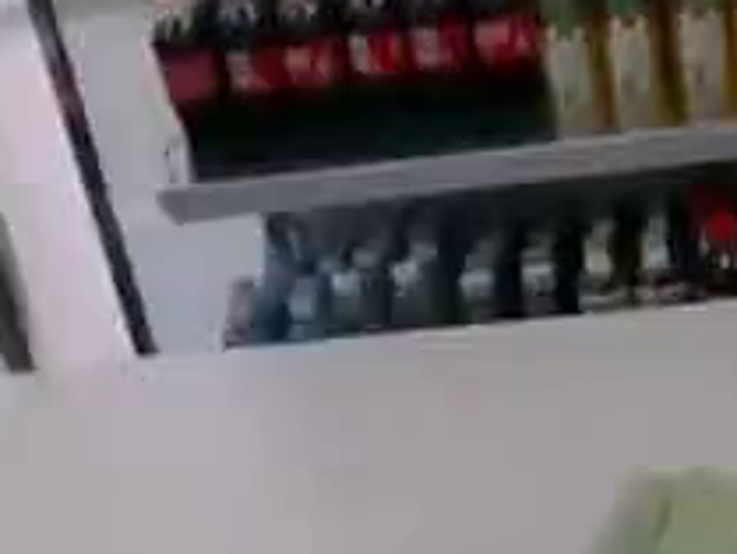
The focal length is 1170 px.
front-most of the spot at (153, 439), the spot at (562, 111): The spot at (153, 439)
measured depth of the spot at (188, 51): 139 cm
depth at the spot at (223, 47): 138 cm
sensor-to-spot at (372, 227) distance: 162 cm
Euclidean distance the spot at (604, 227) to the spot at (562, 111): 21 cm
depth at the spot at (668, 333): 57 cm
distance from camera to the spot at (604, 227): 146 cm
